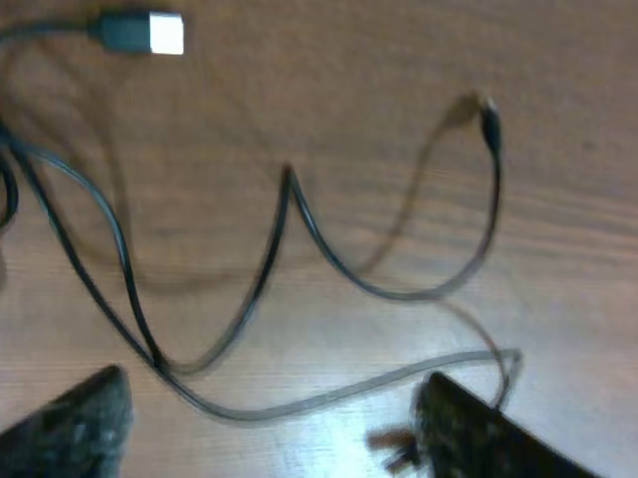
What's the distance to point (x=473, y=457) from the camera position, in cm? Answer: 7.4cm
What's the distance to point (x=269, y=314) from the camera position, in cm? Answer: 20.4cm
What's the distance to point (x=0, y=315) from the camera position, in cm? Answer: 16.2cm
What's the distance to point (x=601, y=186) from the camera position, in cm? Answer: 26.8cm
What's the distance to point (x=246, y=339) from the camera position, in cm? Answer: 20.2cm
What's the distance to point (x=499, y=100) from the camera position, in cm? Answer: 23.2cm
